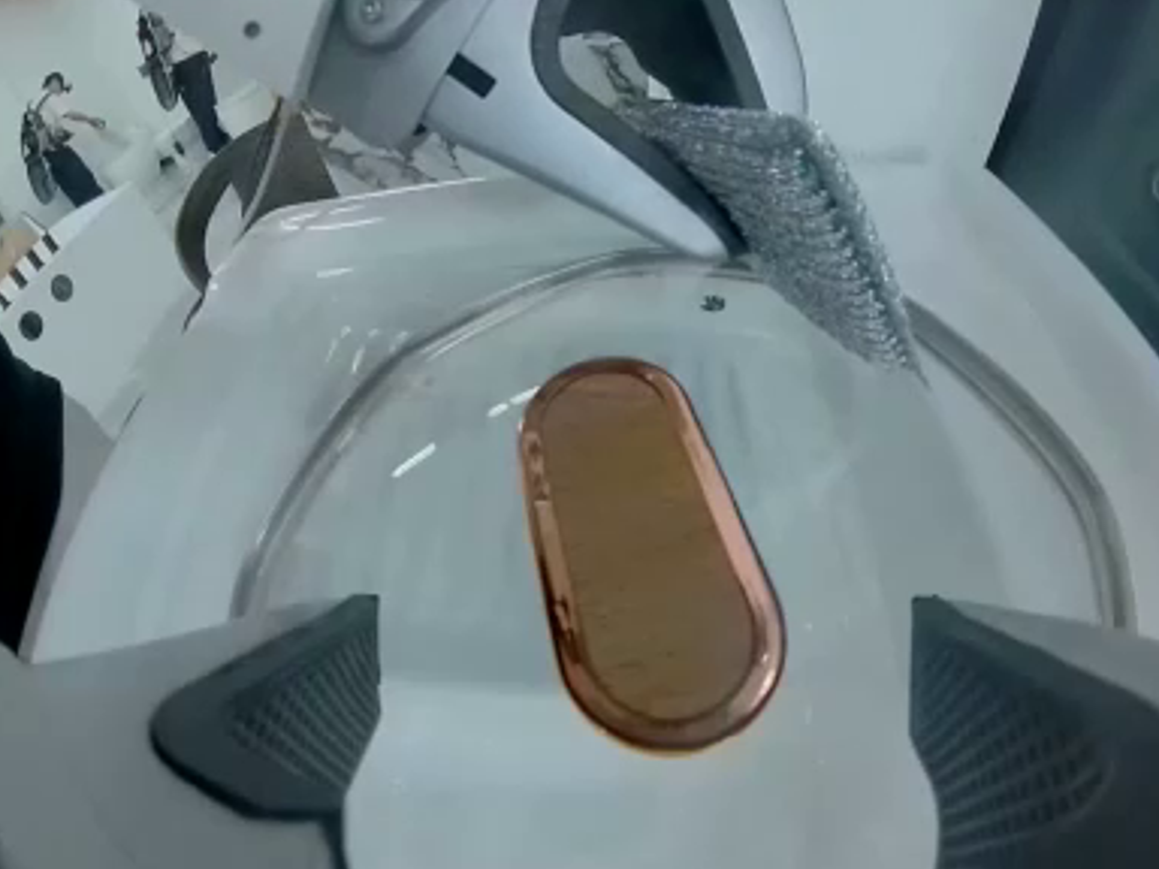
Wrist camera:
The width of the handle is 4 centimetres.
From the viewpoint of this photo, the handle is 7 centimetres away.
In this photo, of the lid and the scrubber, the one closer to the camera is the scrubber.
